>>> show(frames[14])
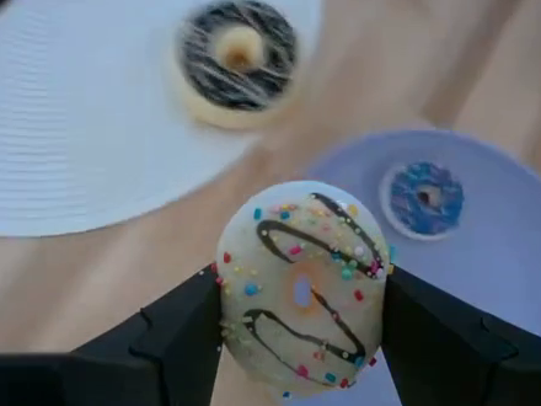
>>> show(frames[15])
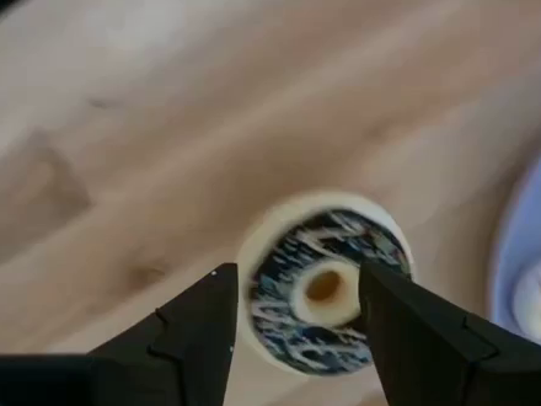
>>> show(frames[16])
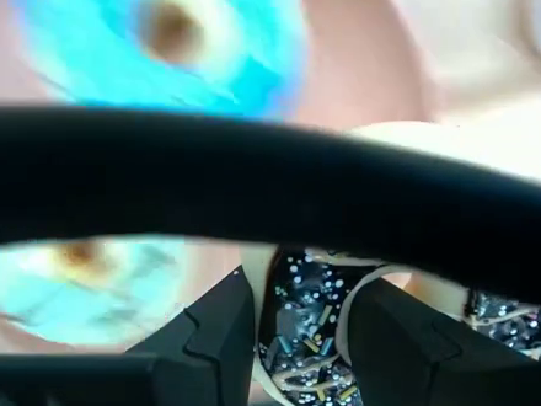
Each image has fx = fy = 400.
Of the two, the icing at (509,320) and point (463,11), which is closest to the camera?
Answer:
The icing at (509,320)
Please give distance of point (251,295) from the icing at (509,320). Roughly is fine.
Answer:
About 0.07 m
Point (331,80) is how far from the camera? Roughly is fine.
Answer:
About 0.16 m
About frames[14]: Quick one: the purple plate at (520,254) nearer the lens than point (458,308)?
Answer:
No
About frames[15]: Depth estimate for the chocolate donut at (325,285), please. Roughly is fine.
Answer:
About 0.17 m
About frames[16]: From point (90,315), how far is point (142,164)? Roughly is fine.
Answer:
About 0.08 m
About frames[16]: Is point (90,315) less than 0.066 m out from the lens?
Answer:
No
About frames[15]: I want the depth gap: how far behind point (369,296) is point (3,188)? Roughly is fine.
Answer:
About 0.07 m
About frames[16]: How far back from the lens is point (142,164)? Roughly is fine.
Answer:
About 0.10 m
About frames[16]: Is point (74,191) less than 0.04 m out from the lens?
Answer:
No
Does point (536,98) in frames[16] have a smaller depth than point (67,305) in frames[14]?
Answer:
Yes
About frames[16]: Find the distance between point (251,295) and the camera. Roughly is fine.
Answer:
About 0.09 m
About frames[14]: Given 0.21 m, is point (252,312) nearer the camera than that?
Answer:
Yes
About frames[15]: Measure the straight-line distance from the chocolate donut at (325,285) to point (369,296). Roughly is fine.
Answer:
About 0.07 m
